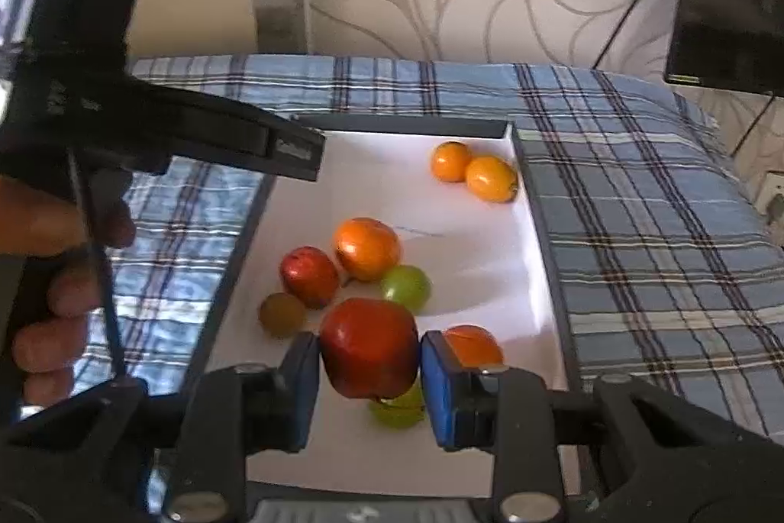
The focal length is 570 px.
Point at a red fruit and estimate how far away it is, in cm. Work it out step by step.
Position in the image: (371, 344)
Endpoints: (369, 298), (369, 398)
Size in the image = 398 - 298 = 100 px
Real size ≈ 2.5 cm
Depth = focal length × real size / size in the image = 570 × 2.5 / 100 = 14.2 cm
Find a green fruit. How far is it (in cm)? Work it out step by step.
Position in the image: (404, 285)
Endpoints: (384, 274), (429, 297)
Size in the image = √((429 - 384)² + (297 - 274)²) = 51 px
Real size ≈ 2.7 cm
Depth = focal length × real size / size in the image = 570 × 2.7 / 51 = 30.2 cm
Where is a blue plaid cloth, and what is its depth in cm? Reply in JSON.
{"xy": [676, 285], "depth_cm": 33.0}
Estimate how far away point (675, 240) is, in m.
0.367
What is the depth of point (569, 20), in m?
0.671
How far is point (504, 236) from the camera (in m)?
0.372
